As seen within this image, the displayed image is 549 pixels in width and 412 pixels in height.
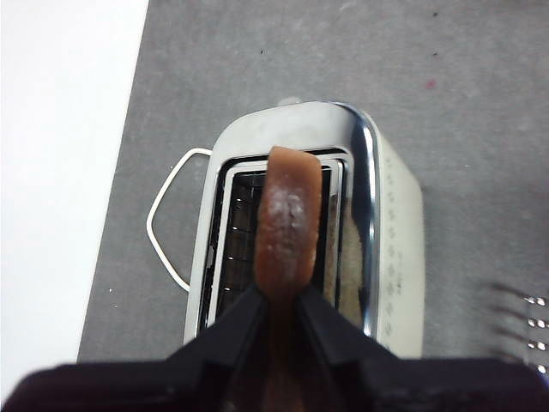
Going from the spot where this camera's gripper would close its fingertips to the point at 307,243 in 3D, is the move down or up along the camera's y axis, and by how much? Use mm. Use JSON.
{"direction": "up", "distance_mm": 19}

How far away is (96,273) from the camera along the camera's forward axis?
2.192ft

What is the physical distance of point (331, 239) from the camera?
269mm

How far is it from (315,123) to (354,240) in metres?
0.097

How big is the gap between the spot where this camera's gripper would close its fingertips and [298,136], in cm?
19.8

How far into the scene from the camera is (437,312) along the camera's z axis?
1.292 feet

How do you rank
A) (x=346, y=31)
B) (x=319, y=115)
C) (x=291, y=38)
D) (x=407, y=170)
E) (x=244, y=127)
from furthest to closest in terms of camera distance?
(x=291, y=38) → (x=346, y=31) → (x=407, y=170) → (x=244, y=127) → (x=319, y=115)

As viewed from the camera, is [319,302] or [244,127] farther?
[244,127]

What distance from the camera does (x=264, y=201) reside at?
0.359 feet

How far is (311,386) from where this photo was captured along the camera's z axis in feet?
0.324

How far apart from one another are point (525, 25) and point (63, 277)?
2.293ft

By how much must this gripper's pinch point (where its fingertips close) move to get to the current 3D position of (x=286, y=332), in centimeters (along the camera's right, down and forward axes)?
(0.0, 0.6, -1.2)

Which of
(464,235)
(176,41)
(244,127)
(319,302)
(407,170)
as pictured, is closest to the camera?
(319,302)

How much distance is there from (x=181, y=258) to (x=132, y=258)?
0.106 meters

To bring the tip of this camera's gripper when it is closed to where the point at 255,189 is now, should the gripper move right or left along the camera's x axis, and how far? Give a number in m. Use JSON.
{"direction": "left", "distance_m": 0.024}

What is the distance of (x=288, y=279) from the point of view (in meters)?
0.108

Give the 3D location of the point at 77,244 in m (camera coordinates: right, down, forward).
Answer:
(-0.328, 0.061, 0.633)

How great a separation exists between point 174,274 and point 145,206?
0.138 meters

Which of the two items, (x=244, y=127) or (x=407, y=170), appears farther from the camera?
(x=407, y=170)

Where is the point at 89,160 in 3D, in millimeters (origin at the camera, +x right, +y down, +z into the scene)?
(-318, -76, 651)

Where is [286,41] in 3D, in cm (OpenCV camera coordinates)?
(0.9, -24.0, 56.9)

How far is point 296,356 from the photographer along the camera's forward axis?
0.363 ft

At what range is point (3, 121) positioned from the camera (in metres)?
0.538

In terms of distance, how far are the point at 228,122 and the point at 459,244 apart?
0.365 m

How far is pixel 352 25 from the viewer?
1.703 ft

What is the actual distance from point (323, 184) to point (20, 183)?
0.485m
